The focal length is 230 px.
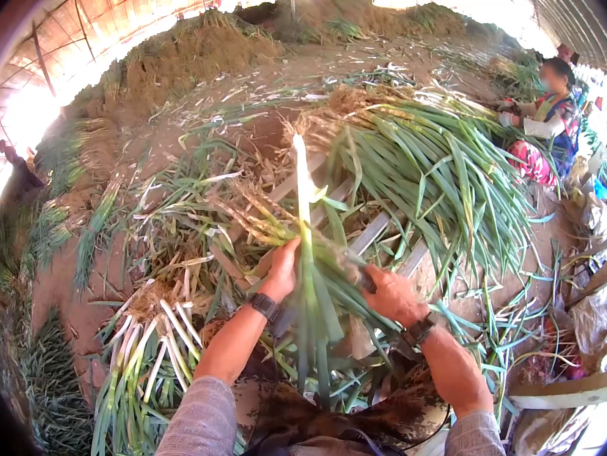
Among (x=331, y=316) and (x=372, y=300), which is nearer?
(x=372, y=300)

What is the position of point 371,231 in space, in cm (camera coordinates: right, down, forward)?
(21.6, 1.2, 72.0)

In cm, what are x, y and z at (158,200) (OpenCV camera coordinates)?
(-96.3, -18.6, 131.9)

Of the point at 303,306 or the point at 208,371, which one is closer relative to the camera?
the point at 208,371

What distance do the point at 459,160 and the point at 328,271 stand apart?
0.504 m

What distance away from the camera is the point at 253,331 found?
410 millimetres

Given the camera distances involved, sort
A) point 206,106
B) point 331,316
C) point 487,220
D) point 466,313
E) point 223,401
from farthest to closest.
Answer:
point 206,106
point 466,313
point 487,220
point 331,316
point 223,401

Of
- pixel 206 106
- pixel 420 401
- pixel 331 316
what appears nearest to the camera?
pixel 420 401

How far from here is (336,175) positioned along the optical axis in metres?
1.182

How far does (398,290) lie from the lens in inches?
15.87

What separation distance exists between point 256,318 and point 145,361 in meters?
0.651

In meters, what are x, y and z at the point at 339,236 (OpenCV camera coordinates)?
(0.108, 0.026, 0.698)

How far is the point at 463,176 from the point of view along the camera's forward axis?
538mm

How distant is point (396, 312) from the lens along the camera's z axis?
377mm

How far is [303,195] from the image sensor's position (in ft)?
1.859

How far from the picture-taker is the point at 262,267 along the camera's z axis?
661 millimetres

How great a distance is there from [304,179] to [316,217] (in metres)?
0.181

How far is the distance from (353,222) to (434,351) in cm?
80.9

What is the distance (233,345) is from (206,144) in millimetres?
1482

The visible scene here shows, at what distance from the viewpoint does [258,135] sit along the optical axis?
4.917ft

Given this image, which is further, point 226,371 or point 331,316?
point 331,316

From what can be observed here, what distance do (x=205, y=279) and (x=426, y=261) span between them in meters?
0.999

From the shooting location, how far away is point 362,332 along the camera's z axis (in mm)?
533
